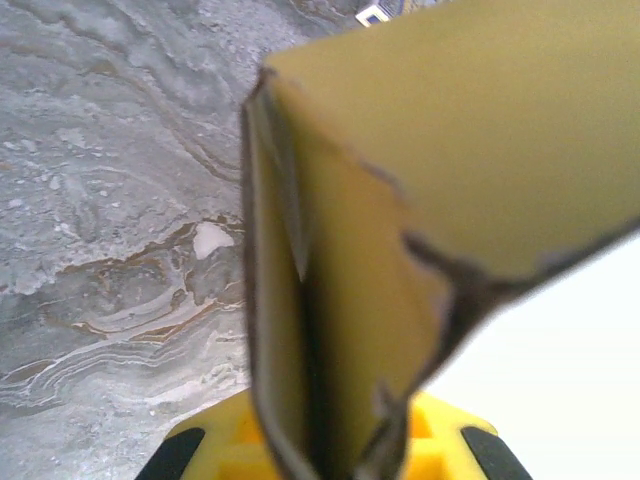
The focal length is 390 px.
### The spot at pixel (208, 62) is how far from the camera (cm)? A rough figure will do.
20 cm

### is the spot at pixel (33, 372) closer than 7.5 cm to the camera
No

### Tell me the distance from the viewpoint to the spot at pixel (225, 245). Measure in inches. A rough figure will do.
8 in

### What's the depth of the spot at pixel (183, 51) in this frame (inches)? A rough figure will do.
8 in

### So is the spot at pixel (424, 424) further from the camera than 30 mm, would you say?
Yes

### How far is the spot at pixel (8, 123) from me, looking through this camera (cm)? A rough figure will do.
15 cm

